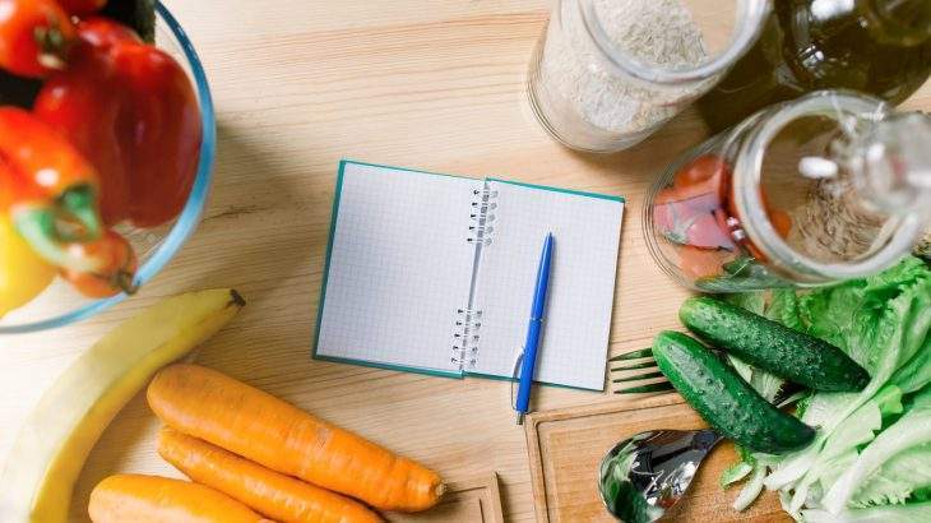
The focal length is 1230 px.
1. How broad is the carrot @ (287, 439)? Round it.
The carrot @ (287, 439): about 4cm.
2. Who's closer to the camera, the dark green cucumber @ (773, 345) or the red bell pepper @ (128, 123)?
The red bell pepper, by the look of it.
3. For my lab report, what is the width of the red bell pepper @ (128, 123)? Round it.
roughly 7cm
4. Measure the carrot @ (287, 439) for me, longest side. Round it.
Somewhere around 21cm.
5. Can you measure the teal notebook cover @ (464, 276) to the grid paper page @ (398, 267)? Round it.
Somewhere around 5cm.
